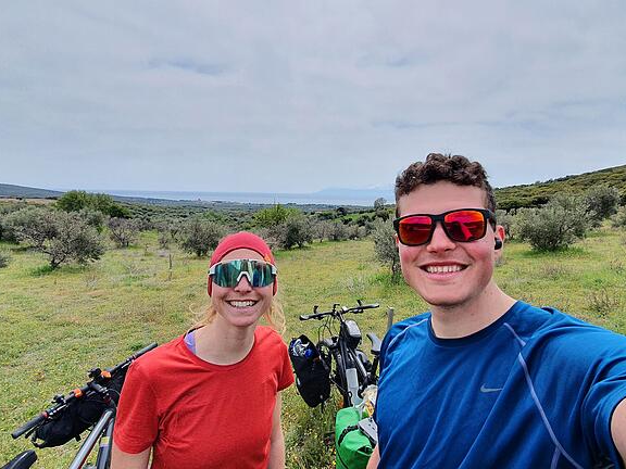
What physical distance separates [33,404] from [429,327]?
7627mm

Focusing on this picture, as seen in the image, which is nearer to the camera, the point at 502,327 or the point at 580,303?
the point at 502,327

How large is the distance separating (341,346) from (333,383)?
758 millimetres

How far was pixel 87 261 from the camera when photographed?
22349mm

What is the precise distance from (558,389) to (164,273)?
19.6m

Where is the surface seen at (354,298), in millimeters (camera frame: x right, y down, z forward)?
(1464, 2203, 12745)

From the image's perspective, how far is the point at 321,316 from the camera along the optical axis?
505 centimetres

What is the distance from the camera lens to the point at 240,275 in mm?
2120

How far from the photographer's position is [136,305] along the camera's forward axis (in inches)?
504

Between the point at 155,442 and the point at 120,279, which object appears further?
the point at 120,279

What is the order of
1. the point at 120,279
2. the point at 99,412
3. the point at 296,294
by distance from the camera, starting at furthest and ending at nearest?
1. the point at 120,279
2. the point at 296,294
3. the point at 99,412

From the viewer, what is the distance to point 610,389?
106 cm

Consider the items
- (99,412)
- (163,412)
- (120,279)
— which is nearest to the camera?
(163,412)

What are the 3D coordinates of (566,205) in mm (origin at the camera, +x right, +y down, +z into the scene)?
(18152, -2046, 25912)

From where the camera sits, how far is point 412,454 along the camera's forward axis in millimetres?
1502

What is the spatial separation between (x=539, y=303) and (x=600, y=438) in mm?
10566

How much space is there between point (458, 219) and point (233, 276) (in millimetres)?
1239

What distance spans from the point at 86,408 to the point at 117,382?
0.27 meters

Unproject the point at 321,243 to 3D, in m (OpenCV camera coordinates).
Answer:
(0.82, 0.89, 34.96)

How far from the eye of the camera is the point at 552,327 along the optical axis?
132 centimetres

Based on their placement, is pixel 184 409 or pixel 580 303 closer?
pixel 184 409

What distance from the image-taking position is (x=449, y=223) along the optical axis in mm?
1604

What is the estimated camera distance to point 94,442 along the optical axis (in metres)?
2.56
